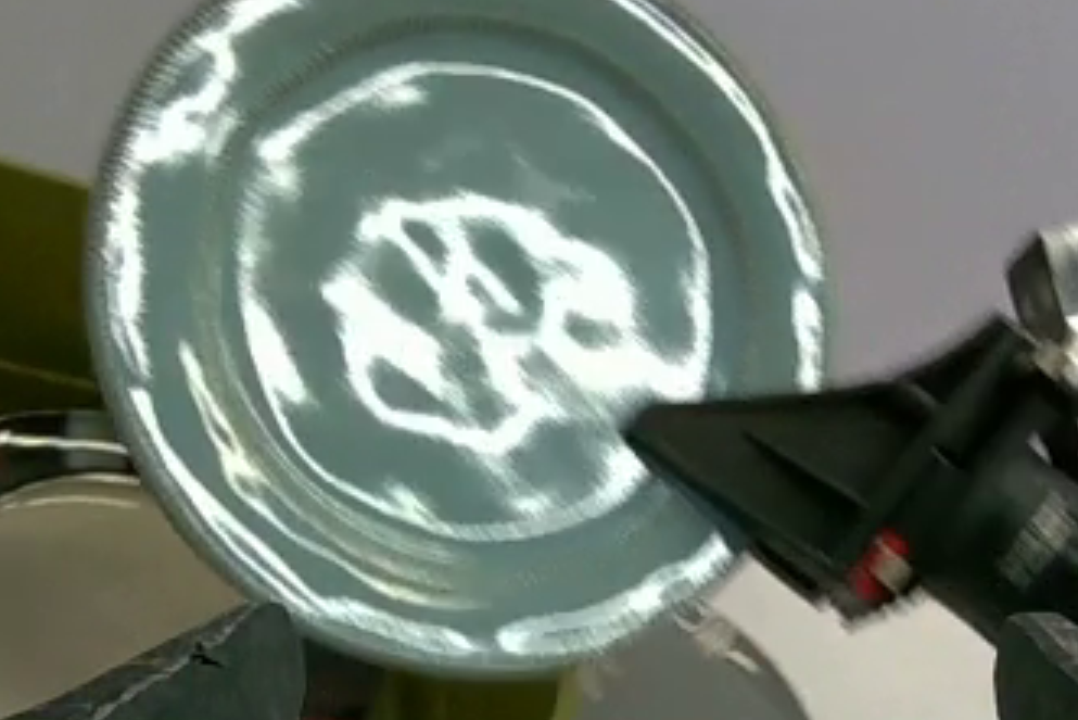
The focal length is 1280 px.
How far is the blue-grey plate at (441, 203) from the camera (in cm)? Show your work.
Physical size ~ 17.2 cm
Opposite edges: (114, 133), (665, 400)
Size in the image = sqrt((665 - 114)**2 + (400 - 133)**2) = 612 px
Distance from the camera = focal length * physical size / size in the image = 1280 * 17.2 / 612 = 36.0 cm
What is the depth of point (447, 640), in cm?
36.4
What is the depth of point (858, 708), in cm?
83.4
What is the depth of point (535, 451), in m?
0.390
